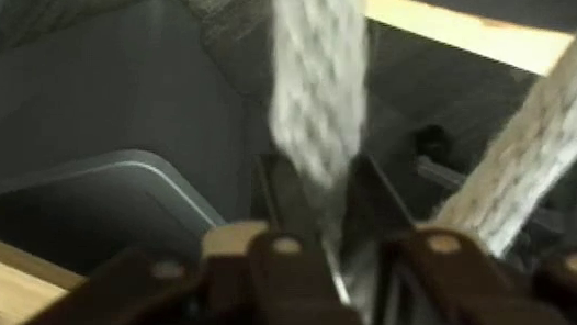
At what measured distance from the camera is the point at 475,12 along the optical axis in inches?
10.49

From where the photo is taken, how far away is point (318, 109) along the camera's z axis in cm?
16.7

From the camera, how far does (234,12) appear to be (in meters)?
1.26

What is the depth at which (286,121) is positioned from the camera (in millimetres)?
169

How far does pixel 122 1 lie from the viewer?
49.05 inches

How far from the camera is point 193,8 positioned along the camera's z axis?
1.25 meters

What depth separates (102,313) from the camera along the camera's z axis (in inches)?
4.40

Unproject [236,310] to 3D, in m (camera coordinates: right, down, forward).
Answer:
(-0.008, 0.023, 0.126)

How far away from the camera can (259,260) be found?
0.13 meters

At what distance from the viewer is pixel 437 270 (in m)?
0.13

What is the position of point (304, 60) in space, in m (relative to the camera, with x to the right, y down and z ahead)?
(0.003, -0.021, 0.165)

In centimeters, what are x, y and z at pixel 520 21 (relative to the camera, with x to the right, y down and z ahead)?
(7.3, -4.5, 26.9)
